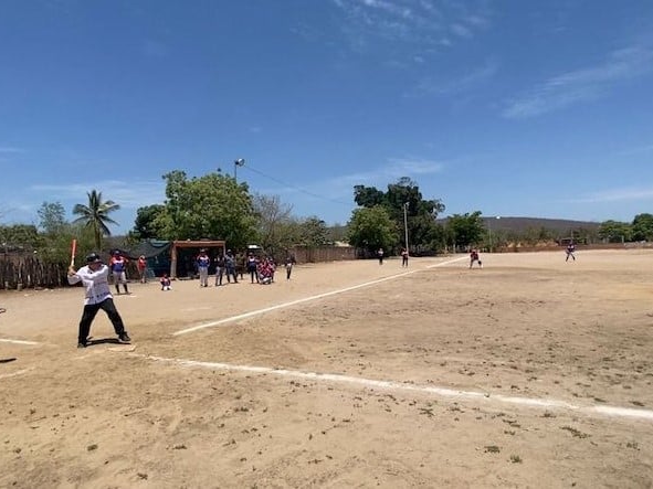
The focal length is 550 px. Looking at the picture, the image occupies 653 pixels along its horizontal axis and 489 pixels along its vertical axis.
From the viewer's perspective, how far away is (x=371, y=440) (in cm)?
481

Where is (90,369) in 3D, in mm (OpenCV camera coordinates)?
(-3305, 1746, 7703)

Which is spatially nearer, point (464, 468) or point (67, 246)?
point (464, 468)

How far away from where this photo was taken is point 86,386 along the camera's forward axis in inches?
269

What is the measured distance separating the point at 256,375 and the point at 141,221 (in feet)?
228

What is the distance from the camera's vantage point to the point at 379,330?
11.4 metres

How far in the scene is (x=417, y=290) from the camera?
2158 cm

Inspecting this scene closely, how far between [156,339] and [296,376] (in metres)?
4.13

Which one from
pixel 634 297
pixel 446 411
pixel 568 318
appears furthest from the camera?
pixel 634 297

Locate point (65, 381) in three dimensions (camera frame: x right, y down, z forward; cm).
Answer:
(-336, 177, 710)

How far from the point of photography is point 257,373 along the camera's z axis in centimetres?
753

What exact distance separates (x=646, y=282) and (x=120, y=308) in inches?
789

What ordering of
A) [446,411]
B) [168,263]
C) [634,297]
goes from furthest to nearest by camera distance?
[168,263], [634,297], [446,411]

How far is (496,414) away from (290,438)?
210cm

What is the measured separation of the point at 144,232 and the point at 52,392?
68.5m

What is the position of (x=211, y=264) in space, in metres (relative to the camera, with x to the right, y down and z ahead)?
(-7.35, 1.28, 35.31)

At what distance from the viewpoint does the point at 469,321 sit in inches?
490

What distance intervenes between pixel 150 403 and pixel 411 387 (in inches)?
119

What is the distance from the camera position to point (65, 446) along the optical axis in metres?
4.90

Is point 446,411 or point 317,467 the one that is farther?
point 446,411

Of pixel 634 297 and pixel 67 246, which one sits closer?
pixel 634 297

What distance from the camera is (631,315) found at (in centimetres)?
1273

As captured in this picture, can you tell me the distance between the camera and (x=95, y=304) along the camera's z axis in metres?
9.47
